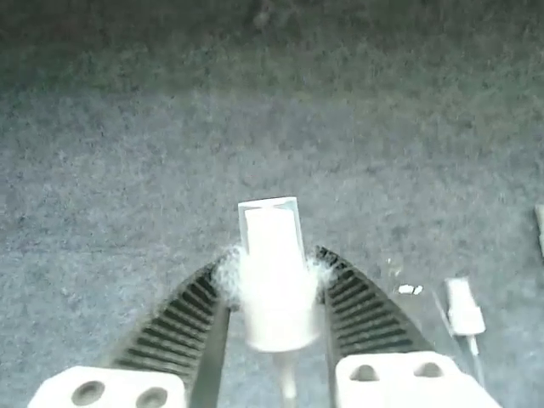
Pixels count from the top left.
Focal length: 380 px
1. Tell me the distance from the camera to the spot at [416, 242]. I need it in cm. Leave out the unit.
30.7
2. Who's closer to the camera, the spot at [365, 217] or the spot at [388, 340]?
spot at [388, 340]
3. how far past the spot at [158, 347] is the spot at [295, 36], depth-wise
I need it in cm. Leave out the unit.
24.7
4. At what distance from the camera does the spot at [405, 292] appear? I need it in cm. Leave out the unit.
30.2
5. How far off is the spot at [405, 142] from whoever took this picture? I need it in cm. Leave out the unit.
31.9
6. What's the as-the-crow-flies distance from the spot at [295, 36] to the spot at [405, 142]? I need it in cm. Leave out the unit.
13.2
7. how far the spot at [158, 347] from the spot at [416, 242]
I need it in cm. Leave out the unit.
25.8
